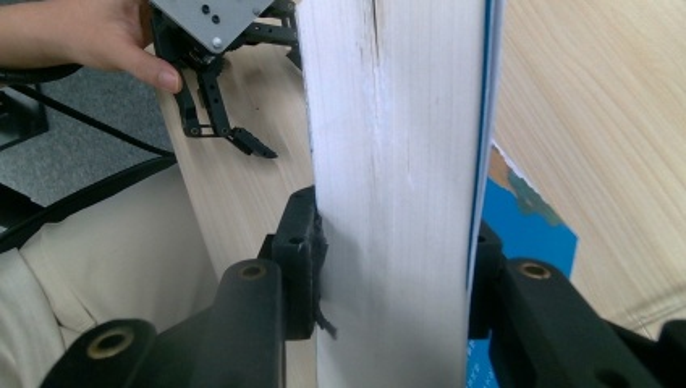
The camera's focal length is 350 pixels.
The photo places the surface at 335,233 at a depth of 8.7 centimeters.
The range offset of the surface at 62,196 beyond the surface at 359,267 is 100.9 centimeters.
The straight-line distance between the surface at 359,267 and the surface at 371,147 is 2.9 centimeters.
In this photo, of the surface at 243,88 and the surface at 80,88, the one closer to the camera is the surface at 243,88.
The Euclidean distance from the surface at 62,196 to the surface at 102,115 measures 28.8 centimeters.
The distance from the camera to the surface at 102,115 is 115.5 centimeters.
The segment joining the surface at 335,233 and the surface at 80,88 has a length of 146.2 centimeters.
